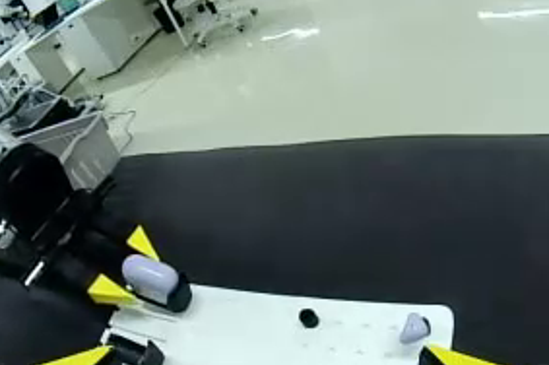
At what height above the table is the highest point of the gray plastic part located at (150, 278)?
6.2 cm.

